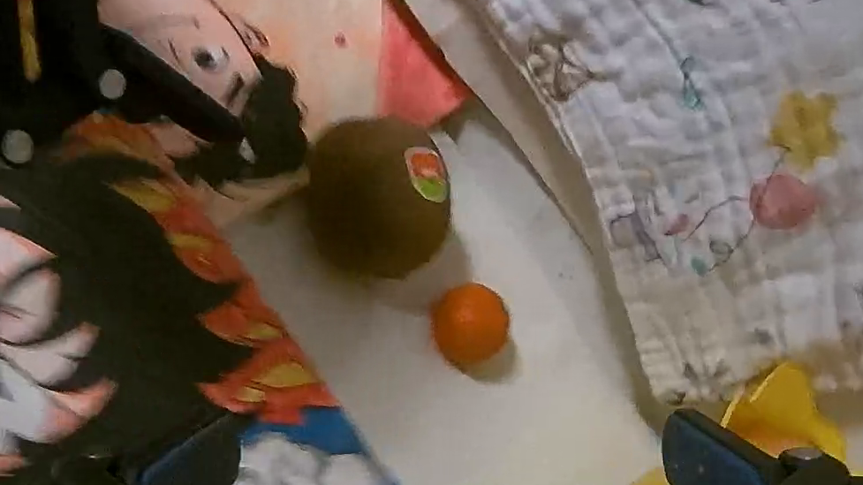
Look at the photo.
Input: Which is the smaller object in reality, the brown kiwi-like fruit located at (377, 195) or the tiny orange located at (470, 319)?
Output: tiny orange
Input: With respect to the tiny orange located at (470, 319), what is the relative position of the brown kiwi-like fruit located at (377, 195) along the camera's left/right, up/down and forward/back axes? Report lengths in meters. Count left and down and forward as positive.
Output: (0.035, -0.048, -0.028)
